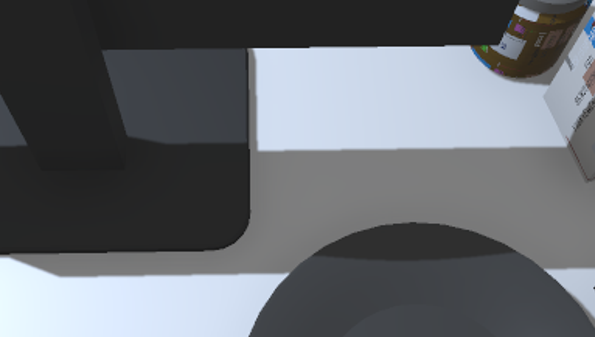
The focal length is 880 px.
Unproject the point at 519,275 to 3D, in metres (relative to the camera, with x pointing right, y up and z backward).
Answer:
(0.137, -0.066, -0.551)

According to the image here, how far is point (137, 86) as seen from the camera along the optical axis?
602 millimetres

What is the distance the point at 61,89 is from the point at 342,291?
8.28 inches

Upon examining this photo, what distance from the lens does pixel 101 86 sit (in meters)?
0.487

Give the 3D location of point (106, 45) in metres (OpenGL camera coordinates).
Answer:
(-0.107, 0.069, -0.486)

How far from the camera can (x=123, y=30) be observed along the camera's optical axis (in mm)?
472

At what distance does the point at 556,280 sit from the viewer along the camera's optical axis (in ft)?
1.867

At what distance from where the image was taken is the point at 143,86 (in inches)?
23.72

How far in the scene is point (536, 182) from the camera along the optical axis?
597 mm

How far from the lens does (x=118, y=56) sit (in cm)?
61.1

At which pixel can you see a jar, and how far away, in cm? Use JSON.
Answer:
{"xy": [547, 8], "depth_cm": 54.9}

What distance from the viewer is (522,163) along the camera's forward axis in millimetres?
602
